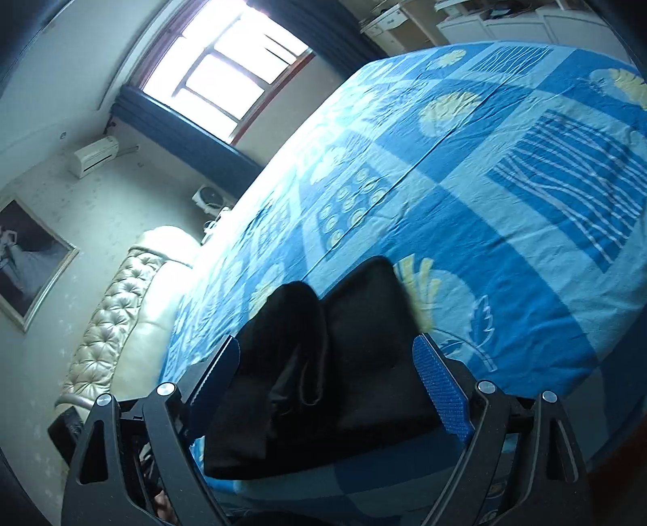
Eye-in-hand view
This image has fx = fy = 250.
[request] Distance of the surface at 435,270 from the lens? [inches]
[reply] around 8.1in
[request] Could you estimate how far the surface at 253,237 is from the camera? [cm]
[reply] around 74.9cm
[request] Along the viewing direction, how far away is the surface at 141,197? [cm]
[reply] around 202.4cm
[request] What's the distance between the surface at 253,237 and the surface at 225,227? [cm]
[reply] around 78.7cm
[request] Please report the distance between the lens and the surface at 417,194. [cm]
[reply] around 27.0cm
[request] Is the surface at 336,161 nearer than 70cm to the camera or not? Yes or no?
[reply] yes
